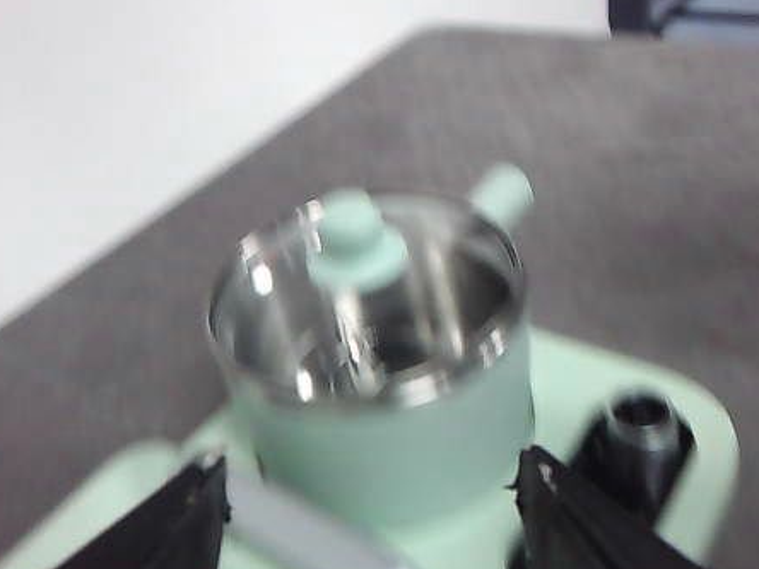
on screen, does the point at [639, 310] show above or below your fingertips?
above
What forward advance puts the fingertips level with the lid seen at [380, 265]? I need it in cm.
about 23.9 cm
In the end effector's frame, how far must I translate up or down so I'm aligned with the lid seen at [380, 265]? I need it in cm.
down: 4.7 cm
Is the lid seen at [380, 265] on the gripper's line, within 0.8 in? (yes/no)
no
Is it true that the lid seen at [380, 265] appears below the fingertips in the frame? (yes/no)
no
